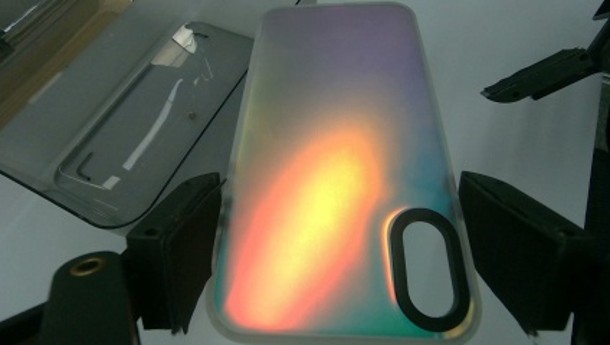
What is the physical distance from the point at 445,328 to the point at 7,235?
33.1 centimetres

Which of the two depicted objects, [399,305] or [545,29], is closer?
[399,305]

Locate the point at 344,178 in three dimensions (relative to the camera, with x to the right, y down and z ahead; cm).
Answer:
(1.1, 0.2, 9.2)

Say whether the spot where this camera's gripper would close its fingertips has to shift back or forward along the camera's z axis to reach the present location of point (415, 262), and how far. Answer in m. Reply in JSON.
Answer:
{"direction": "forward", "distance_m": 0.119}

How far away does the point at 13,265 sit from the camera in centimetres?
24.3

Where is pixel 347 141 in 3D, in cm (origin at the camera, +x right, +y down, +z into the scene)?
(1.3, -1.0, 9.8)

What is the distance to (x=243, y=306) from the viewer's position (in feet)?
0.249

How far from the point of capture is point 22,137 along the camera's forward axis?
29.3 centimetres

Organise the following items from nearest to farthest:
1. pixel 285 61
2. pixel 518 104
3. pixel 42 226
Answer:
pixel 285 61
pixel 42 226
pixel 518 104

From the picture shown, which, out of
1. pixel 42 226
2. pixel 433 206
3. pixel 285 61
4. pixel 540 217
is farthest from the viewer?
pixel 42 226

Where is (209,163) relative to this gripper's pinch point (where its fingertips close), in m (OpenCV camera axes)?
(-0.094, -0.016, 0.160)

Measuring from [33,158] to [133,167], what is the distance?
96 mm

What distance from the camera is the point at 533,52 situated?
310mm

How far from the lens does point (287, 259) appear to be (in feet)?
0.266

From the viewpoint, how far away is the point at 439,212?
0.280ft

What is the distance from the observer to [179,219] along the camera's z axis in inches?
2.63

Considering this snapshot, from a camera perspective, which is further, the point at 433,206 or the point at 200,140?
the point at 200,140

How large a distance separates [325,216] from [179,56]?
0.309 meters

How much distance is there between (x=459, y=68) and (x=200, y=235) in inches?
12.40

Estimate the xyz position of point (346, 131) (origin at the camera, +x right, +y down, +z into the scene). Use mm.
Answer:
(13, -13, 100)

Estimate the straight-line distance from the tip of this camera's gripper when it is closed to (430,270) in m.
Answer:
0.157

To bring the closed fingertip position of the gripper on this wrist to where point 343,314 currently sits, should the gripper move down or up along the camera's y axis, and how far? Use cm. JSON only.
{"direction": "down", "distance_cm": 2.6}

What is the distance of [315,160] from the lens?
9.5 cm

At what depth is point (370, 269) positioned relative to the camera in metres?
0.079

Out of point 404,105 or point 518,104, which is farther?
point 518,104

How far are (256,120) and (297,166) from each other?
0.074 ft

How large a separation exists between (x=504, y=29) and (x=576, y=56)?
21.6 cm
